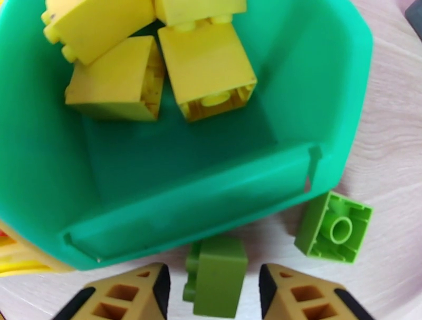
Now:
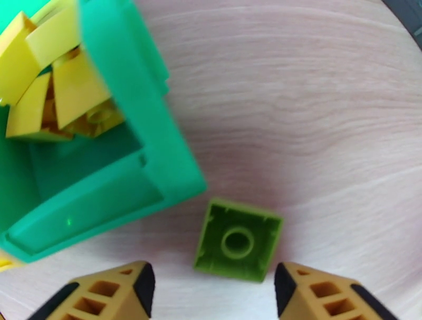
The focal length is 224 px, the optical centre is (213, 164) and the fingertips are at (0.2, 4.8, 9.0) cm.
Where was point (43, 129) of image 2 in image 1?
[141, 101]
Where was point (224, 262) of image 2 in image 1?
[326, 248]
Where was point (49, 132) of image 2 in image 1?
[144, 105]
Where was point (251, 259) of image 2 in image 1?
[346, 244]
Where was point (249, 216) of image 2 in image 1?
[351, 205]
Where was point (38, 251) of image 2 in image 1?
[110, 257]
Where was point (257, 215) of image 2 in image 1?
[358, 205]
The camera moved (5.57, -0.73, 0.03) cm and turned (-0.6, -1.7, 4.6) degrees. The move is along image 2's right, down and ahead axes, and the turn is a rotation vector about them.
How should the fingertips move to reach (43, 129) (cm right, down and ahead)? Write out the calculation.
In image 1: (141, 101)
Lens distortion: too large to triangulate
Depth by eye ≈ 8.4 cm
Right of the camera ≈ -8.5 cm
Down from the camera ≈ -1.7 cm
From the fingertips = (right, down, depth) − fingertips = (-8.5, -1.7, 8.4) − (0.2, 4.8, 9.0) = (-8.7, -6.5, -0.6) cm
If I closed now, would that point be between the fingertips? no
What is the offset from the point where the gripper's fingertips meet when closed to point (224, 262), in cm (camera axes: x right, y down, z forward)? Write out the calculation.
In image 1: (326, 248)
Lens distortion: too large to triangulate
Depth by eye ≈ 9.1 cm
Right of the camera ≈ 0.5 cm
Down from the camera ≈ 4.3 cm
From the fingertips = (right, down, depth) − fingertips = (0.5, 4.3, 9.1) − (0.2, 4.8, 9.0) = (0.3, -0.5, 0.1) cm
If I closed now, would that point be between the fingertips? yes
